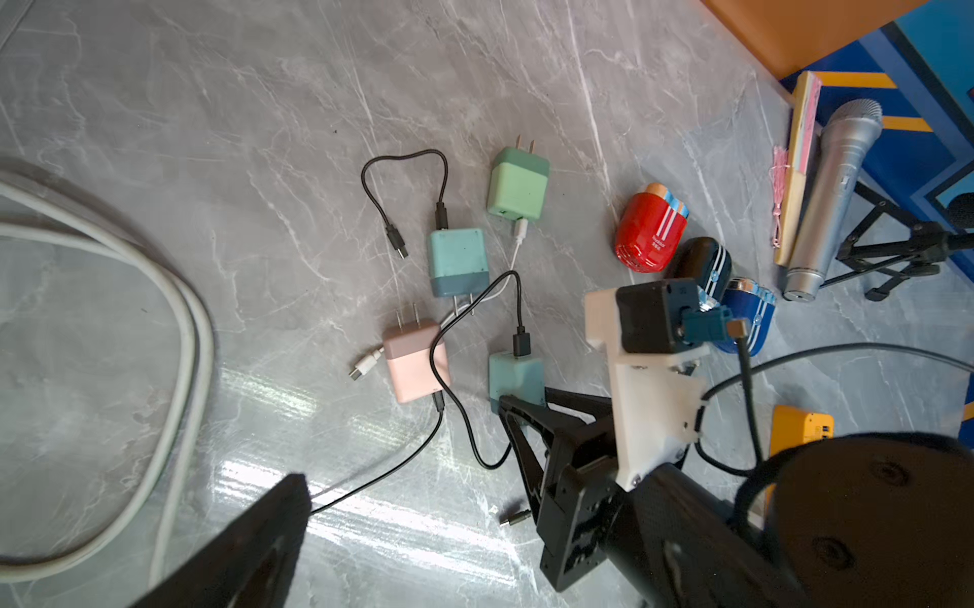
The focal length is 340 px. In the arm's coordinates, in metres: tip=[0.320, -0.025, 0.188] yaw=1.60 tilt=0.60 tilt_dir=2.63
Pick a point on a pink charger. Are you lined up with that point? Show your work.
Pink charger: pixel (416, 363)
Spot straight below the gripper: (406, 385)
Gap right in the picture: about 0.007 m
Gap up in the picture: about 0.014 m
Picture right, in the arm's axes = (cos(yaw), sin(yaw)) = (cos(1.60), sin(1.60)) = (-0.029, 1.000)
Picture up, in the arm's axes = (-sin(yaw), cos(yaw)) = (-1.000, -0.029)
Move = gap right * picture right + gap up * picture up = 0.007 * (-0.029, 1.000) + 0.014 * (-1.000, -0.029) = (-0.014, 0.007) m
Goal = tip + move = (0.320, -0.025) + (-0.014, 0.007) = (0.306, -0.018) m
Distance to move = sqrt((-0.014)^2 + 0.007^2) = 0.016 m
Lined up (within 0.02 m)? 0.016 < 0.02, so yes
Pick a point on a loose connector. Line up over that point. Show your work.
Loose connector: pixel (513, 520)
Spot straight below the gripper: (406, 385)
Gap right in the picture: about 0.092 m
Gap up in the picture: about -0.117 m
Picture right, in the arm's axes = (cos(yaw), sin(yaw)) = (cos(1.60), sin(1.60)) = (-0.029, 1.000)
Picture up, in the arm's axes = (-sin(yaw), cos(yaw)) = (-1.000, -0.029)
Move = gap right * picture right + gap up * picture up = 0.092 * (-0.029, 1.000) + (-0.117) * (-1.000, -0.029) = (0.114, 0.095) m
Goal = tip + move = (0.320, -0.025) + (0.114, 0.095) = (0.434, 0.070) m
Distance to move = sqrt(0.114^2 + 0.095^2) = 0.148 m
Already lined up (within 0.02 m)? 0.148 >= 0.02, so no
